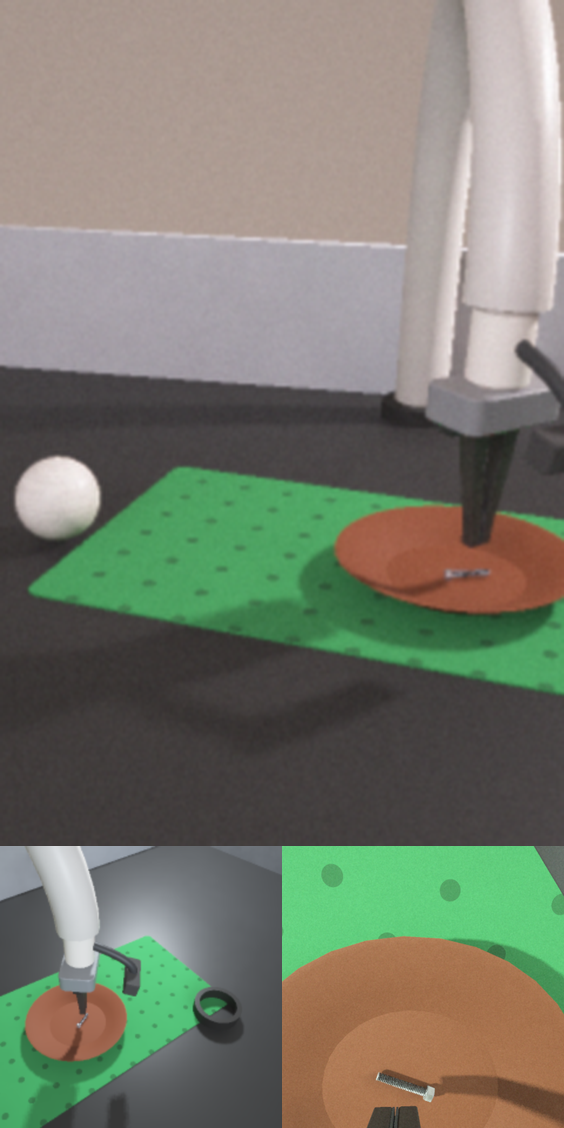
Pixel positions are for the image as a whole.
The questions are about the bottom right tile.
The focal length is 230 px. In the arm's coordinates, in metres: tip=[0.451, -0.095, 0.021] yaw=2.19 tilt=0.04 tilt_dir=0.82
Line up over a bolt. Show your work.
Bolt: pixel (407, 1086)
Where the gripper would land: (398, 1083)
Offset right in the picture ~ 0.005 m
Offset up in the picture ~ -0.003 m
Picture right, in the arm's axes = (cos(yaw), sin(yaw)) = (cos(2.19), sin(2.19)) = (-0.580, 0.814)
Picture up, in the arm's axes = (-sin(yaw), cos(yaw)) = (-0.814, -0.580)
Move = offset right * picture right + offset up * picture up = 0.005 * (-0.580, 0.814) + (-0.003) * (-0.814, -0.580) = (0.000, 0.006) m
Goal = tip + move = (0.451, -0.095) + (0.000, 0.006) = (0.451, -0.089) m
Distance to move = sqrt(0.000**2 + 0.006**2) = 0.006 m
Lined up already (within 0.02 m)? 0.006 < 0.02, so yes
